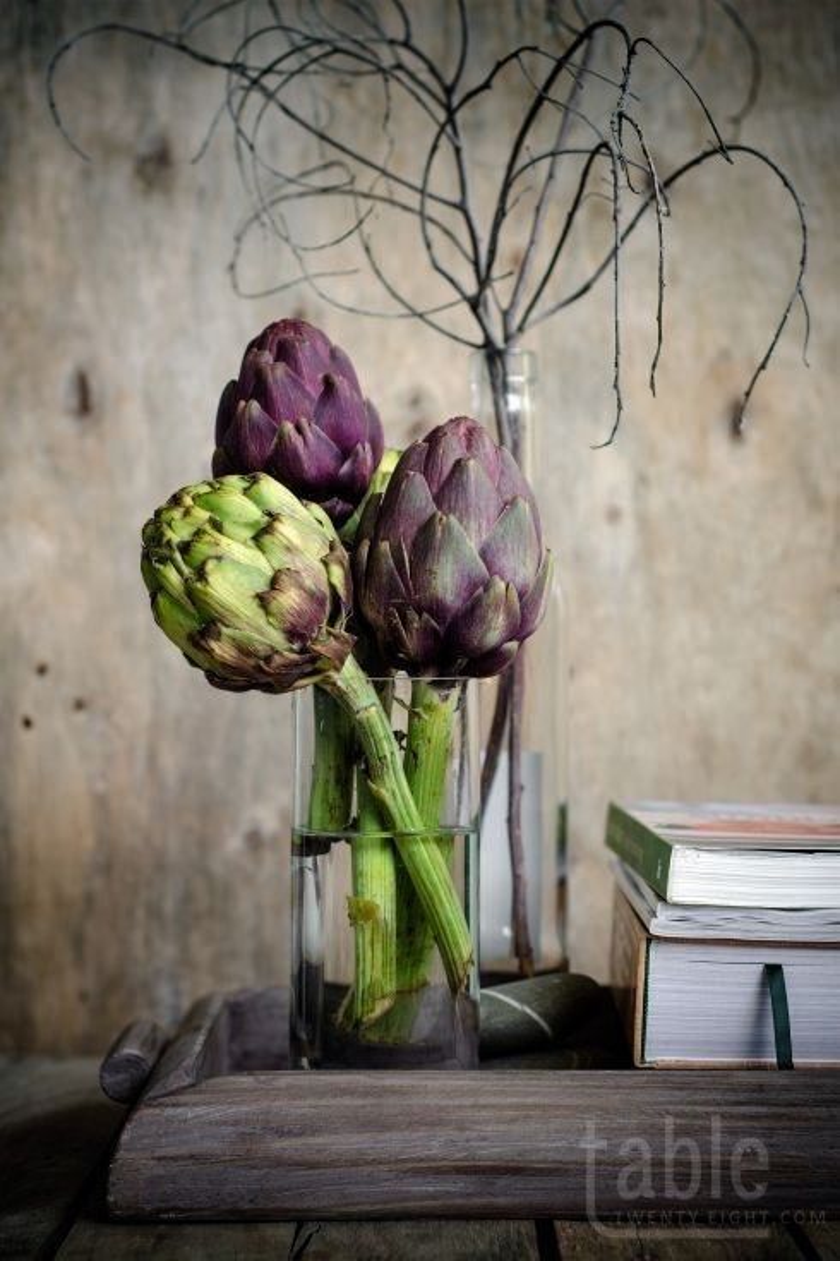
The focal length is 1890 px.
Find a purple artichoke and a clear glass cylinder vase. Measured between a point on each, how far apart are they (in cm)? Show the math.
Purple artichoke: at (455, 558), depth ≈ 86.7 cm
Clear glass cylinder vase: at (528, 736), depth ≈ 105.1 cm
Offset across the image ≈ 10.2 cm
Depth offset = 105.1 − 86.7 = 18.4 cm
Distance = √(offset across the image² + depth offset²) = √(10.2² + 18.4²) = 21.0 cm
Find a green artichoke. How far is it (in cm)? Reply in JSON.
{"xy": [249, 584], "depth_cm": 83.8}
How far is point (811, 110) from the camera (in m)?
1.310
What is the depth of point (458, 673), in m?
0.911
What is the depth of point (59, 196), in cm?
132.8
